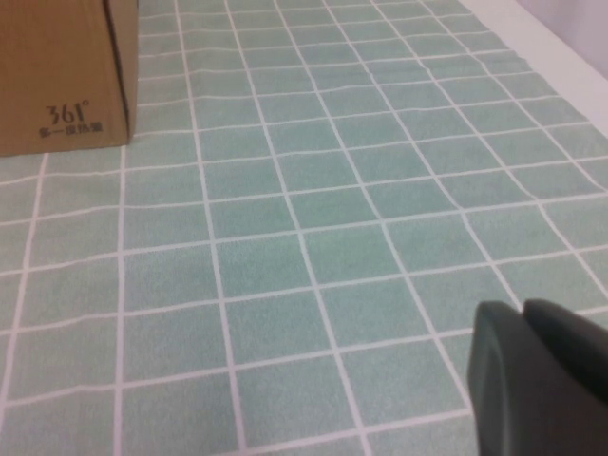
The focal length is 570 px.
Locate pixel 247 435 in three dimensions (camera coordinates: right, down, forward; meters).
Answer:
(-0.023, 0.082, 0.243)

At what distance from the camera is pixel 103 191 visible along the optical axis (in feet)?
1.175

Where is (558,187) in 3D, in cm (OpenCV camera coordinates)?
(16.4, -3.4, 37.3)

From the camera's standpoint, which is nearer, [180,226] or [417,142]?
[180,226]

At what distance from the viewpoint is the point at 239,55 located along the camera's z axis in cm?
49.5

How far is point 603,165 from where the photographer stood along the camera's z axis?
392 millimetres

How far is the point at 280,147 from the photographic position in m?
0.397

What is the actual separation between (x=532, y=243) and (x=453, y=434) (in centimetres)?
13.7

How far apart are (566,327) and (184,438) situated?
18.2 centimetres

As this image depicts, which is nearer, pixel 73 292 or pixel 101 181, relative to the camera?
pixel 73 292

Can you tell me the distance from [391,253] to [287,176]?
0.092 metres

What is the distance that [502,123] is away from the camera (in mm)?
427

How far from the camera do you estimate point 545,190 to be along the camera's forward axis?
1.213 feet

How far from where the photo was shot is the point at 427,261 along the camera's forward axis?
32.0 centimetres

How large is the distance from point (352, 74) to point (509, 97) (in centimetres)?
12.5

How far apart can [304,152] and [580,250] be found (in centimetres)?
18.1

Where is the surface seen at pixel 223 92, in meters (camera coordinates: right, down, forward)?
(-0.061, -0.115, 0.449)

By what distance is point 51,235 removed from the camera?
1.081ft

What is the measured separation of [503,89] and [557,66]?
0.227 feet

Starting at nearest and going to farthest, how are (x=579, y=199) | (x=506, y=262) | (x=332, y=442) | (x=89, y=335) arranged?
(x=332, y=442), (x=89, y=335), (x=506, y=262), (x=579, y=199)

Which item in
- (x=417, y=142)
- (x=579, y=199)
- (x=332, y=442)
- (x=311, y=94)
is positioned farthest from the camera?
(x=311, y=94)

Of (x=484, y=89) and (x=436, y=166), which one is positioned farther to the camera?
(x=484, y=89)

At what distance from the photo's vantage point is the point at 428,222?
0.344 m
